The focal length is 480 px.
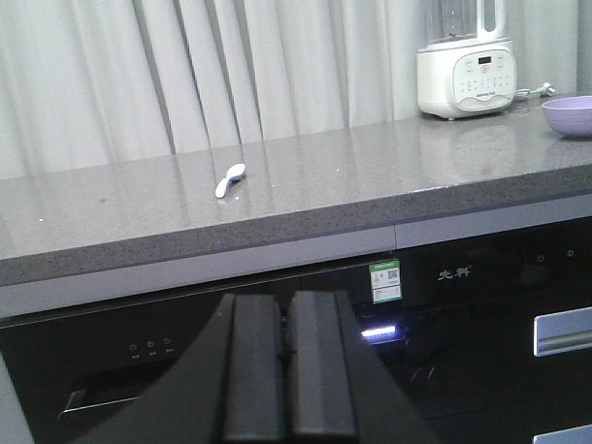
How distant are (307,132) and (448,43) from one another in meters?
0.41

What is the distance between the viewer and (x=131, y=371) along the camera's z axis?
2.392 ft

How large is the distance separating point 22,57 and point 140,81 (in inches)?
11.48

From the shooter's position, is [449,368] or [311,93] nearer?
[449,368]

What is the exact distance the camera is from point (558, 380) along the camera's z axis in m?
0.83

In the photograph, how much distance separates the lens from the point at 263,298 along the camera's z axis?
109mm

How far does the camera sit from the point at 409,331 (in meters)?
0.78

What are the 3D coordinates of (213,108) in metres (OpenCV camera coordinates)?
(-0.218, -0.300, 1.247)

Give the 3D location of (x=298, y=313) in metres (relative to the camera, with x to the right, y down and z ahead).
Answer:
(0.001, 0.019, 0.101)

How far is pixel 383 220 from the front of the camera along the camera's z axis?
27.67 inches

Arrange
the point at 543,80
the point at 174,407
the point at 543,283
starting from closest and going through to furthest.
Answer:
the point at 174,407
the point at 543,283
the point at 543,80

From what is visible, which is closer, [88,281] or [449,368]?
[88,281]

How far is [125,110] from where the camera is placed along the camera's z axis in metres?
1.25

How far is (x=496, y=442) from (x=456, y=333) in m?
0.24

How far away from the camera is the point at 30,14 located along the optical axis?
3.747 ft

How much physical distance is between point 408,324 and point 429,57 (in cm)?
68.4

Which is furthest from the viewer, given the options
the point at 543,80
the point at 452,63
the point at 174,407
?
the point at 543,80

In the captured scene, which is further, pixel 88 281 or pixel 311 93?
pixel 311 93

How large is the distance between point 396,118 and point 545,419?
0.78m

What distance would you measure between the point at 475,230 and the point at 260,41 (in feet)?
2.49

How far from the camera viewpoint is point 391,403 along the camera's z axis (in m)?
0.08

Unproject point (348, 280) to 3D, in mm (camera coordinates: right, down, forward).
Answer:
(80, 89, 729)

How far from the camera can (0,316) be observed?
26.81 inches
